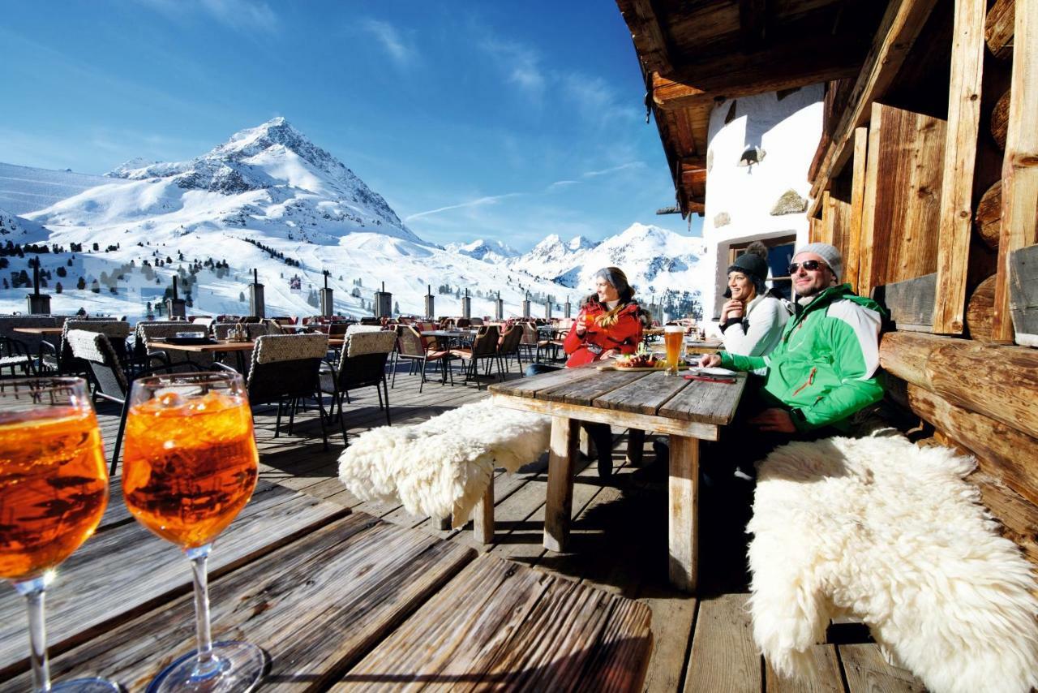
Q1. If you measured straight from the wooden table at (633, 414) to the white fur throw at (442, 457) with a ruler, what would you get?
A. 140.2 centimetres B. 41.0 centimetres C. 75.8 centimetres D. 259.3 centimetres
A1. C

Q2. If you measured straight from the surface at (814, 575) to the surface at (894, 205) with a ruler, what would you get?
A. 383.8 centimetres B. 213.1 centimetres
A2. B

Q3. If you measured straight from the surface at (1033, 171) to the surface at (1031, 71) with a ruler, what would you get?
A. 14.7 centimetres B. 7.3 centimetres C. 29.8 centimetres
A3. C

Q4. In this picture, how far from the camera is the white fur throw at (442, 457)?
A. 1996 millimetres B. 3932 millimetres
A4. A

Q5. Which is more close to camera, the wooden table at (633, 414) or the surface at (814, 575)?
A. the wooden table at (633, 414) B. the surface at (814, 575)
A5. B

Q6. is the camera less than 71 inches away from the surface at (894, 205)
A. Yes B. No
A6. B

